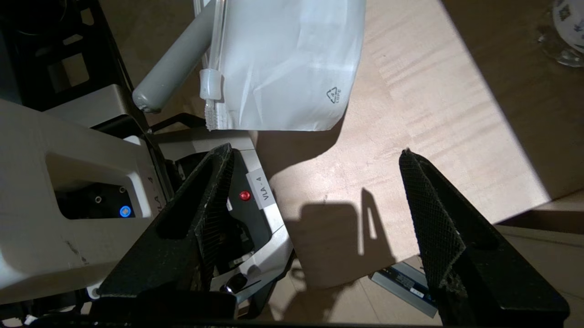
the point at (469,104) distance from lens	25.4 cm.
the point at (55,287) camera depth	23.9 cm.
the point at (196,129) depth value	83.2 cm.
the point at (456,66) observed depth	26.0 cm.
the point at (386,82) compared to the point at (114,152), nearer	The point at (386,82).
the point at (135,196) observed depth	38.5 cm.
